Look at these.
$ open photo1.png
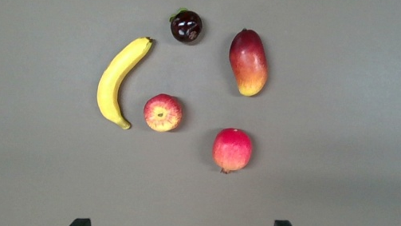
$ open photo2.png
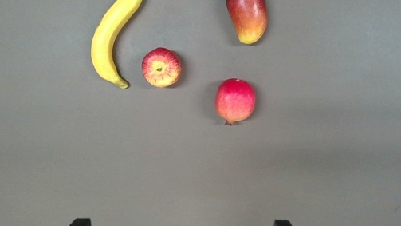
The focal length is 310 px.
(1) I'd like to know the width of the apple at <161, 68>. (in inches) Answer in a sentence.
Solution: I'd put it at 2.8 in.
